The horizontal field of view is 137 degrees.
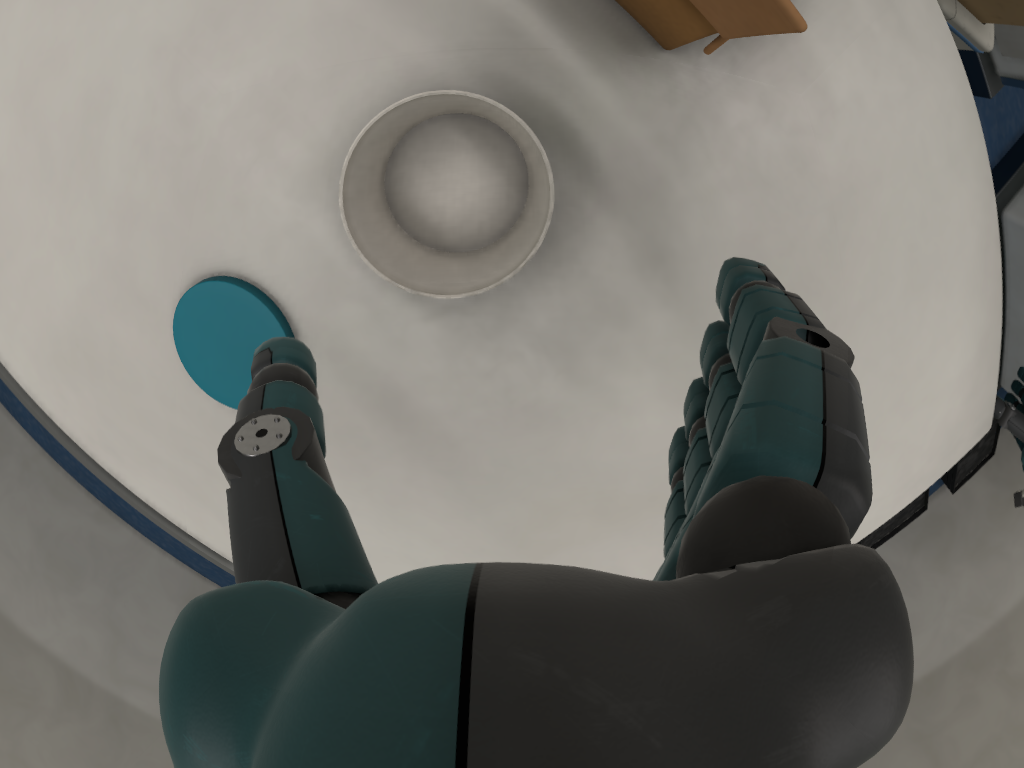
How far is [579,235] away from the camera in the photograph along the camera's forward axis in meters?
0.24

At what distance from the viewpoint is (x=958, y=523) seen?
1609 millimetres

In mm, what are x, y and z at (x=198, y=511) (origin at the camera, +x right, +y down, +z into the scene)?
(-361, 147, 386)

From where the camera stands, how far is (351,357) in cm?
27.9

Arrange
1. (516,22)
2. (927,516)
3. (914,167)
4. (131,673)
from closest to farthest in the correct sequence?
(516,22)
(914,167)
(131,673)
(927,516)

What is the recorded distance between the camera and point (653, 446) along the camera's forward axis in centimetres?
32.9

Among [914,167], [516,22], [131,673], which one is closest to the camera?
[516,22]

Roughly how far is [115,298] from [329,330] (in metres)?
0.21

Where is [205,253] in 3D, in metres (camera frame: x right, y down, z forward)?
(-0.209, -0.089, 0.230)

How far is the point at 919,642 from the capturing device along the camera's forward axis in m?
1.41

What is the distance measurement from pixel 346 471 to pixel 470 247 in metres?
0.22

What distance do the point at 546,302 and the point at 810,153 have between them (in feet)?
0.67

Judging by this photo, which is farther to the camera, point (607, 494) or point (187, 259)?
point (607, 494)

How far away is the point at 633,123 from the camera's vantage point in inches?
7.82

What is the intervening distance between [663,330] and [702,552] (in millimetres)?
242

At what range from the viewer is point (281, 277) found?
9.63 inches

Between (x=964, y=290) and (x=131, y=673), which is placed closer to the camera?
(x=964, y=290)

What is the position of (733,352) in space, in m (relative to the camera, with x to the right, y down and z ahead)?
(0.068, -0.010, 0.119)

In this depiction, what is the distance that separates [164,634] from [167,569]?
0.45 m

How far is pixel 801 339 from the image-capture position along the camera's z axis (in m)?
0.09

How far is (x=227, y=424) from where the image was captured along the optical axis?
31.3 centimetres

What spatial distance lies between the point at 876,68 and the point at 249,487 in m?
0.40

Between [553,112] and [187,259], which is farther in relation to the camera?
[187,259]
